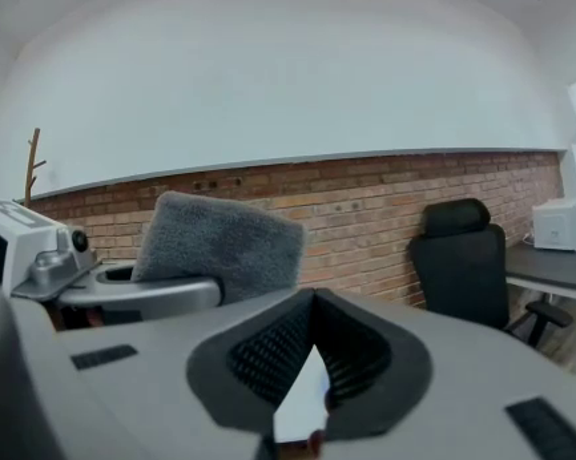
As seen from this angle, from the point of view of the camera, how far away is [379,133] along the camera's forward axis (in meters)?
0.752

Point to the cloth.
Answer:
(217, 235)

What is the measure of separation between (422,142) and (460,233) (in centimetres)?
50.2

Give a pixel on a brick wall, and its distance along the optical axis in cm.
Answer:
(359,209), 91.2 cm

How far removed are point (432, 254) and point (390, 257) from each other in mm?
213

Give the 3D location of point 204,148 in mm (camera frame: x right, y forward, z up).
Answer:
(-351, 756, 322)

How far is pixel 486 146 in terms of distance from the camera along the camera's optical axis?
756 millimetres

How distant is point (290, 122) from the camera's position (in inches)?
29.47

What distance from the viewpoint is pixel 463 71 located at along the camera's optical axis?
72.2cm

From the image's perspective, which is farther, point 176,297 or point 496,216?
point 496,216

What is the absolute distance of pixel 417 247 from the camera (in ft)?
2.884

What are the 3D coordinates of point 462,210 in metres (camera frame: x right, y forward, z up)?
(0.876, 0.799, 0.062)

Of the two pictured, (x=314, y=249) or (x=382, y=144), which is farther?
(x=314, y=249)

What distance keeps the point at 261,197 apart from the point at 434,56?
4.323 feet

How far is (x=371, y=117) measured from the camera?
747mm

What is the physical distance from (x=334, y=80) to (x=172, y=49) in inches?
34.04

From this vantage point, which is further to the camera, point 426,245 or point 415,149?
point 426,245

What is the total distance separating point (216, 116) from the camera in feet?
2.447

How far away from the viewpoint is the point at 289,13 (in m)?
0.703
